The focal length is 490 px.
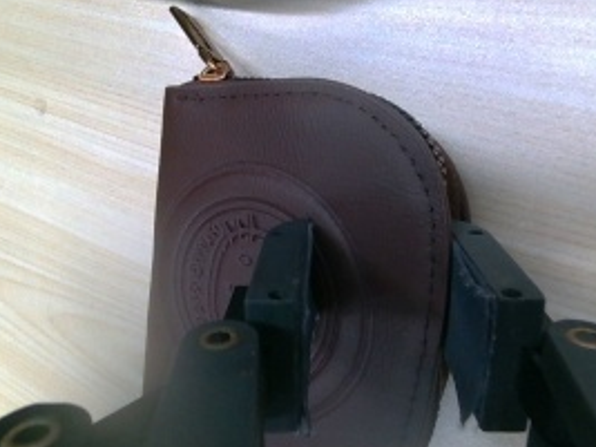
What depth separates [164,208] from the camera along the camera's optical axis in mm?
121

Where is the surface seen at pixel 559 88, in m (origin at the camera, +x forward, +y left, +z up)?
(0.109, -0.061, 0.032)

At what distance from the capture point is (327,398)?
0.096 meters

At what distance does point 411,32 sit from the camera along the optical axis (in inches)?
4.83

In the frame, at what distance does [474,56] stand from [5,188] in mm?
182

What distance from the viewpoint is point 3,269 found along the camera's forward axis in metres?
0.207

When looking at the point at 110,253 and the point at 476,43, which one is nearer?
the point at 476,43

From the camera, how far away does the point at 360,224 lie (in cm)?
9.0

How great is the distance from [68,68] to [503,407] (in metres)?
0.174

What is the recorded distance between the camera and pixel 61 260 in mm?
191

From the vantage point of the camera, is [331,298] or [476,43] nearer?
[331,298]

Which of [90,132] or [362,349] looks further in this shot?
[90,132]

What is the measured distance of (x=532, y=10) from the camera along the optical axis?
4.32 inches

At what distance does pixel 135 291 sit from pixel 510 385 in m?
0.137

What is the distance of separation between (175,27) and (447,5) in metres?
0.084

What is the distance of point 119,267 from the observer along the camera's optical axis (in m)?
0.178

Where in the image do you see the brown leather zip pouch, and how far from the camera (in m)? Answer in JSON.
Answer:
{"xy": [304, 164], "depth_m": 0.094}

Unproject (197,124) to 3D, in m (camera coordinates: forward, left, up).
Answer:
(0.110, 0.022, 0.022)
